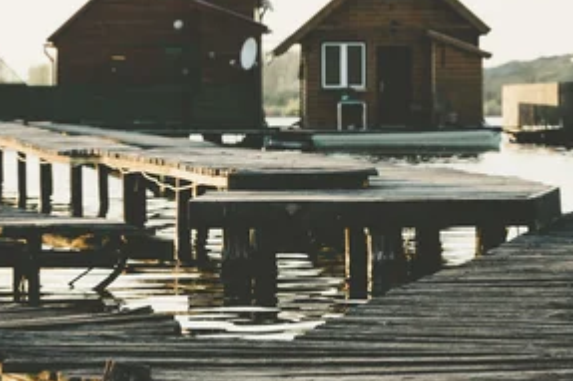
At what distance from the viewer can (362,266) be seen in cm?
1978

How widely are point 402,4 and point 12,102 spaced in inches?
573

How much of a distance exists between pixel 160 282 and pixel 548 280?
798cm

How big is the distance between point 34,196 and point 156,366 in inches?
1262

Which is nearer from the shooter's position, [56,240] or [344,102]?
[56,240]

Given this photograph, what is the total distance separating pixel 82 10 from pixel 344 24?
7632 millimetres

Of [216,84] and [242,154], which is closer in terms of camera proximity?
[242,154]

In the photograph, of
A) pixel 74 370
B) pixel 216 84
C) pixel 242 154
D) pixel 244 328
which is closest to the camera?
pixel 74 370

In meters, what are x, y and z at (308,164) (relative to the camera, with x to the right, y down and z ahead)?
(0.23, -0.27, 22.69)

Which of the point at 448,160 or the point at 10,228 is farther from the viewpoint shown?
the point at 448,160

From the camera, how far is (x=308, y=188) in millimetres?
20841

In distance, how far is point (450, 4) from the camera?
2529 inches

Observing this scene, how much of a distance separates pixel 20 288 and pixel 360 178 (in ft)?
11.7

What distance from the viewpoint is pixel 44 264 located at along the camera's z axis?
1857 cm

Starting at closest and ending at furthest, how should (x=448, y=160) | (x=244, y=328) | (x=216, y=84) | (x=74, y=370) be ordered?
1. (x=74, y=370)
2. (x=244, y=328)
3. (x=448, y=160)
4. (x=216, y=84)

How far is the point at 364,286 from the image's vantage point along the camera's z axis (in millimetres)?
20051

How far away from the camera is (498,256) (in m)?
16.2

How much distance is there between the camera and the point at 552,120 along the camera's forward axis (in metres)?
69.9

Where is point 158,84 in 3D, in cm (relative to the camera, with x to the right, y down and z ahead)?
(-367, -304, 6294)

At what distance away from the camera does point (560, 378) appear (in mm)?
9411

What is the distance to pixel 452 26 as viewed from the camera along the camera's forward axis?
64.7 m

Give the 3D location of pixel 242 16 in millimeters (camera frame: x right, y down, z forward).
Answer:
(-1262, -4983, 62961)

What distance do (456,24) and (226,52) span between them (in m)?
7.04
